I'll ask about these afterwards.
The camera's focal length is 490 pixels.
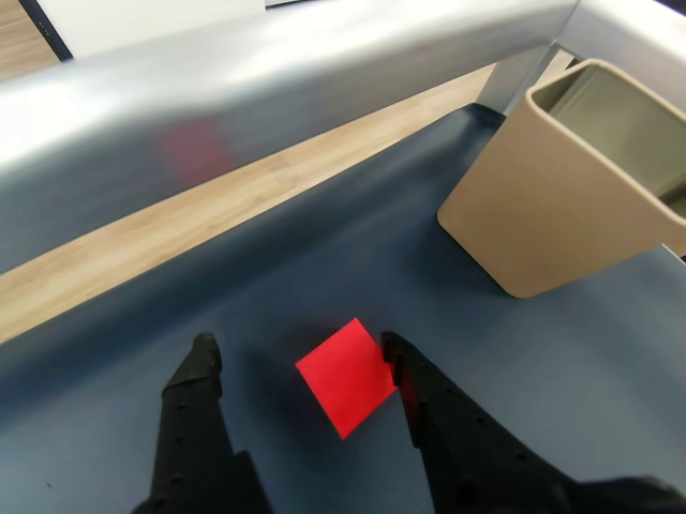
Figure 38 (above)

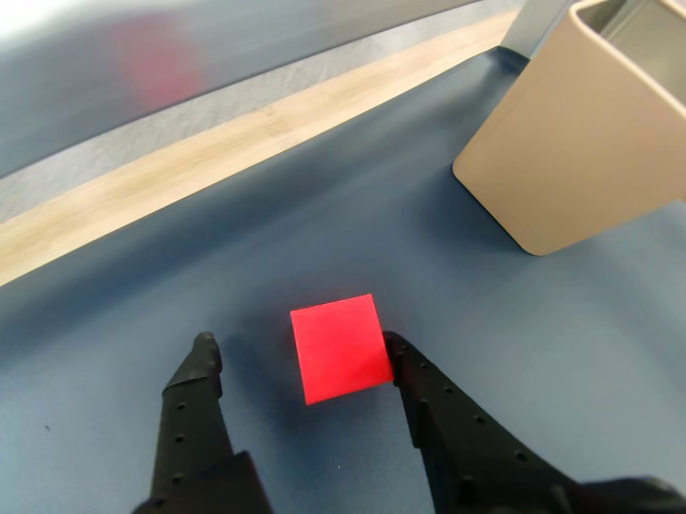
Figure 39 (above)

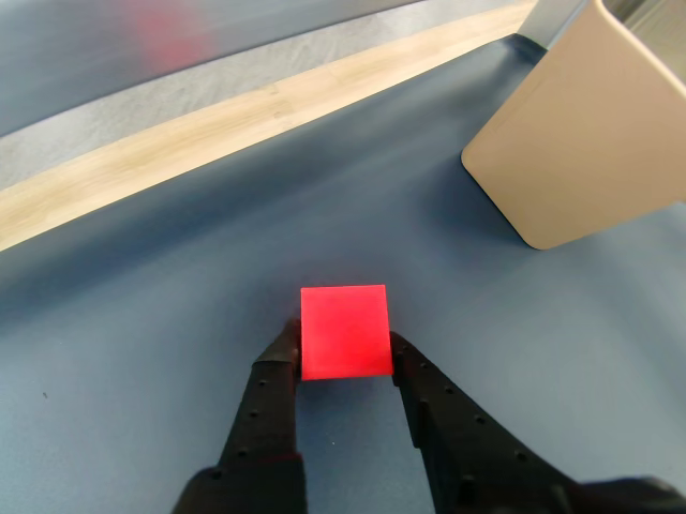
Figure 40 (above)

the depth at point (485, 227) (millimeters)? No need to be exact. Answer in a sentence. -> Point (485, 227) appears at a camera distance of 220 mm.
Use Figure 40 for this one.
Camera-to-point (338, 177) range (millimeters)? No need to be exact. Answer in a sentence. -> The estimated depth of point (338, 177) from the camera is 216 mm.
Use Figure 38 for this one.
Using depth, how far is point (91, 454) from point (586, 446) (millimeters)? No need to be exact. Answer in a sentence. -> The distance from point (91, 454) to point (586, 446) is 211 mm.
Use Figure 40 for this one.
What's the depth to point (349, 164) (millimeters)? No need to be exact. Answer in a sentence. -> The z-distance from the camera to point (349, 164) is 221 mm.
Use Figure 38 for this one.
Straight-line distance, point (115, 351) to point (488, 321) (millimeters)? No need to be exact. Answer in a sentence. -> The distance of point (115, 351) from point (488, 321) is about 166 mm.
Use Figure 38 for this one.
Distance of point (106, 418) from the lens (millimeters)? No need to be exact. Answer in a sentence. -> The camera's distance to point (106, 418) comes out to 166 mm.
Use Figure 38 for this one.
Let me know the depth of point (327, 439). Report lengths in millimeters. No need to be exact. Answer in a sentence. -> The camera depth at point (327, 439) is 174 mm.
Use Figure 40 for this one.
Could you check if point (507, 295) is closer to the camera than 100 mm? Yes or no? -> No
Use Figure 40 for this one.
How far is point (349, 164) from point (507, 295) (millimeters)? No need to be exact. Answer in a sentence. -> Measured point to point, point (349, 164) and point (507, 295) are 92 mm apart.
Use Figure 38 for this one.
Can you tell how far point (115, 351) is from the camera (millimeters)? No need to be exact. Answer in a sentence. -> Point (115, 351) sits 183 mm from the camera.
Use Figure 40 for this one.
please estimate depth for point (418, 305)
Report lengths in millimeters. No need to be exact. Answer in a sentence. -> Judging by eye, point (418, 305) is 193 mm from the camera.
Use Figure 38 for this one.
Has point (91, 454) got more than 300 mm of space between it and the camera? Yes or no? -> No
